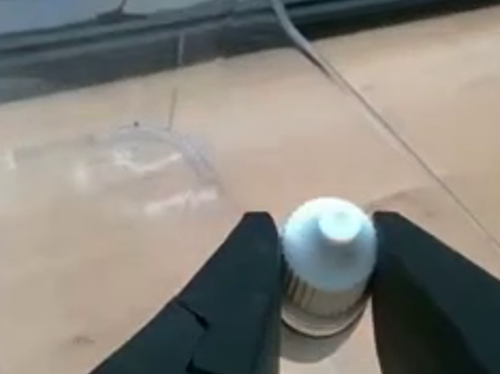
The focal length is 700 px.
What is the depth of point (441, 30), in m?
0.437
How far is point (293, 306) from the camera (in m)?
0.095
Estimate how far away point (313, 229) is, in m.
0.093
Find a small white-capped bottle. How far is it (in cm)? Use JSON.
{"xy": [327, 257], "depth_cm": 9.1}
